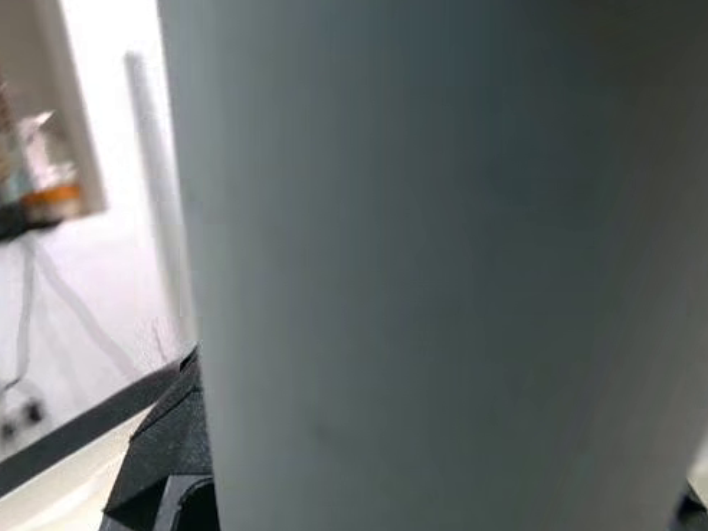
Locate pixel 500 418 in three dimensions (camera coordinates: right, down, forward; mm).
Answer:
(13, 13, 53)

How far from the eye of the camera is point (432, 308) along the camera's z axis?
4.8cm

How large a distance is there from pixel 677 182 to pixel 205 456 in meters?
0.058

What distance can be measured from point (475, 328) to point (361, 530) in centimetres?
2.6

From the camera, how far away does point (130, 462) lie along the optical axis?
0.234 feet

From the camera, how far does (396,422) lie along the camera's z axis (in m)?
0.053

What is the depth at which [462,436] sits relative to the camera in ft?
0.178

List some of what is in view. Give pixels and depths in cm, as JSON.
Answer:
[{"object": "leg", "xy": [433, 249], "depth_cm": 4.6}]

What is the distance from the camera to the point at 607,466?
57 mm

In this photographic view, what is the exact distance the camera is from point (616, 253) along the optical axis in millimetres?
47

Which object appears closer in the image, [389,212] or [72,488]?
[389,212]

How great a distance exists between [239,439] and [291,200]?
1.08 inches

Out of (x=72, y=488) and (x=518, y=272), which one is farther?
(x=72, y=488)

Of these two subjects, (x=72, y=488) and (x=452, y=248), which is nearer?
(x=452, y=248)

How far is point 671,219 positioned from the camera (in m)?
0.046

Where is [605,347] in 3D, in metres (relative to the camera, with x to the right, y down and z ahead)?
(0.021, 0.007, 0.050)

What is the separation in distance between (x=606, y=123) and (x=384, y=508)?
0.041 m

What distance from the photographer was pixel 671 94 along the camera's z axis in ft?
0.140
